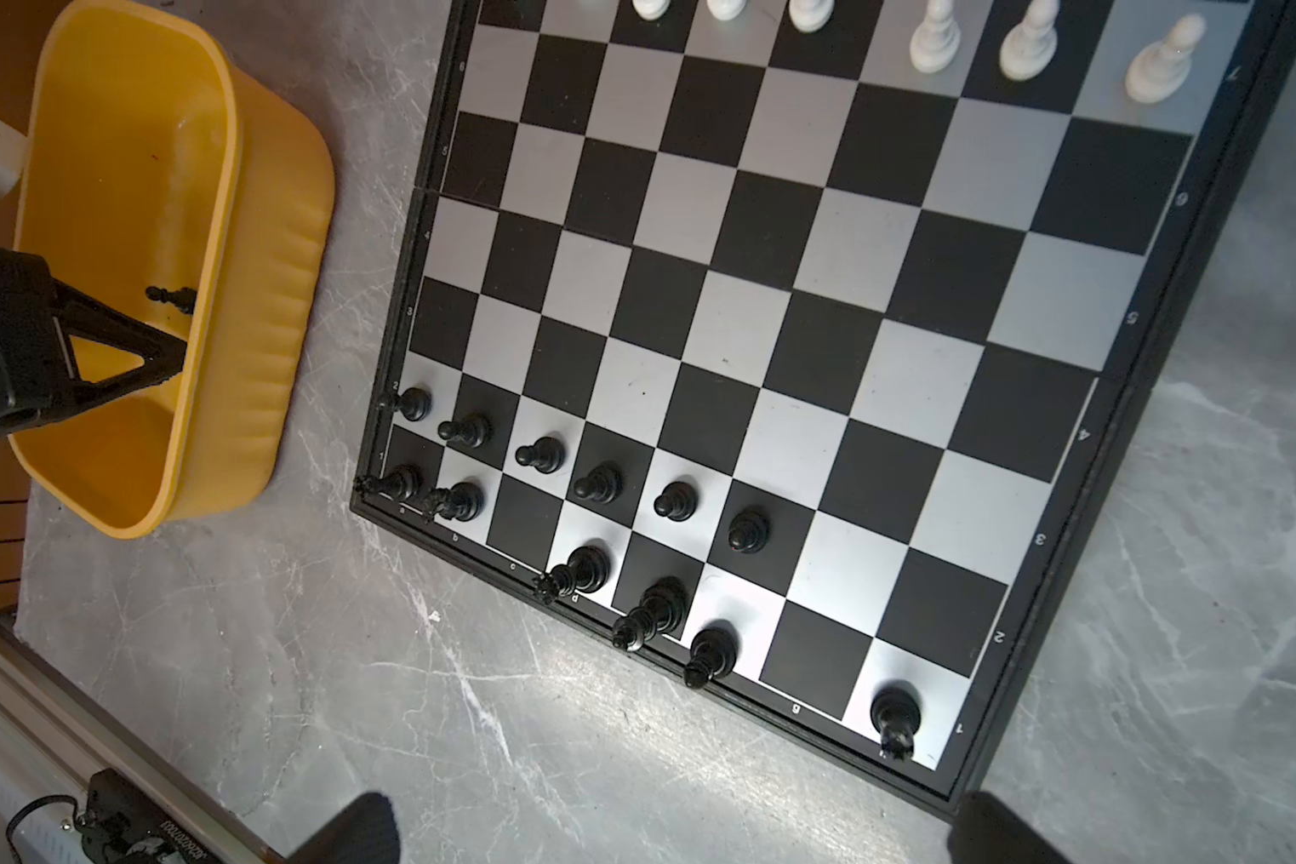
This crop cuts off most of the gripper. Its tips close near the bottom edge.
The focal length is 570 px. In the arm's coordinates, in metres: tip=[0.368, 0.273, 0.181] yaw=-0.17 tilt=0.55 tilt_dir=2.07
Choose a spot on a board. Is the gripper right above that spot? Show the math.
Board: at (824, 282)
Going straight down, the gripper lands at: (796, 611)
Offset right in the image ≈ 0.011 m
Offset up in the image ≈ 0.120 m
Image right, in the arm's axes = (cos(yaw), sin(yaw)) = (cos(-0.17), sin(-0.17)) = (0.986, -0.169)
Image up, in the arm's axes = (-sin(yaw), cos(yaw)) = (0.169, 0.986)
Move = offset right × image right + offset up × image up = 0.011 × (0.986, -0.169) + 0.120 × (0.169, 0.986) = (0.031, 0.116) m
Goal = tip + move = (0.368, 0.273) + (0.031, 0.116) = (0.399, 0.389) m
Distance to move = √(0.031² + 0.116²) = 0.120 m
Lined up (within 0.02 m)? 0.120 ≥ 0.02, so no
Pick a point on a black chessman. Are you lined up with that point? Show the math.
Black chessman: at (580, 576)
Going straight down, the gripper lands at: (796, 611)
Offset right in the image ≈ -0.089 m
Offset up in the image ≈ 0.010 m
Image right, in the arm's axes = (cos(yaw), sin(yaw)) = (cos(-0.17), sin(-0.17)) = (0.986, -0.169)
Image up, in the arm's axes = (-sin(yaw), cos(yaw)) = (0.169, 0.986)
Move = offset right × image right + offset up × image up = -0.089 × (0.986, -0.169) + 0.010 × (0.169, 0.986) = (-0.086, 0.025) m
Goal = tip + move = (0.368, 0.273) + (-0.086, 0.025) = (0.282, 0.298) m
Distance to move = √((-0.086)² + 0.025²) = 0.090 m
Lined up (within 0.02 m)? 0.090 ≥ 0.02, so no
